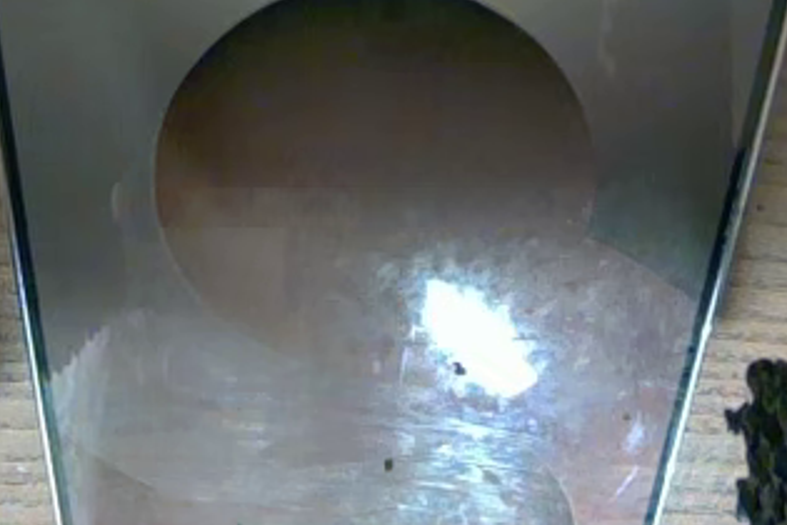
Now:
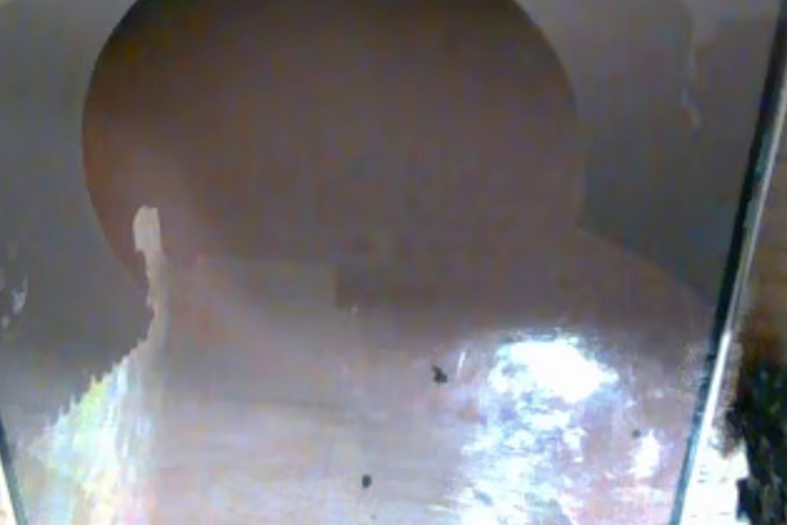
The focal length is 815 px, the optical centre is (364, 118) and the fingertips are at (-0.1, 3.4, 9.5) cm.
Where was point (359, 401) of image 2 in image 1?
[385, 392]
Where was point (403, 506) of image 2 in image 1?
[419, 485]
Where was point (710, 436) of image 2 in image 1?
[689, 418]
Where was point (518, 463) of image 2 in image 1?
[523, 446]
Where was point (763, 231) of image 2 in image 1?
[738, 241]
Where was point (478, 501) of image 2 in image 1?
[486, 480]
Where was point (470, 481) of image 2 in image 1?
[481, 462]
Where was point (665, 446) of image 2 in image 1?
[650, 428]
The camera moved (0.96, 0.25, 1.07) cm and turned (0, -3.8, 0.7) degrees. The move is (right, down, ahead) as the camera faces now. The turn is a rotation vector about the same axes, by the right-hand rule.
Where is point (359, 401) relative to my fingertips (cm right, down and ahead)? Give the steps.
Same point in image 1: (385, 392)
Lens distortion: small
With the camera's turn undone = (385, 392) rotated by (0, 3.8, -0.7) degrees = (443, 393)
Shift in x = 443 - 359 = 84 px
Pixels from centre = 443 - 364 = 79 px
Depth = (focal length * move right - pixels from centre * move ahead) / shift = (815 * 0.96 - 79 * 1.07) / 84 = (782.4 - 84.53) / 84 = 697.87 / 84 = 8.3 cm
Right of the camera = (x - centre x) * depth / focal length = (359 - 364) * 8.3 / 815 = -0.1 cm
Down from the camera = (y - centre y) * depth / focal length = (401 - 118) * 8.3 / 815 = 2.9 cm
Offset = (right, down, depth) - fingertips = (-0.1, 2.9, 8.3) - (-0.1, 3.4, 9.5) = (0.0, -0.5, -1.2) cm
Would the fingertips close on that exact spot? yes
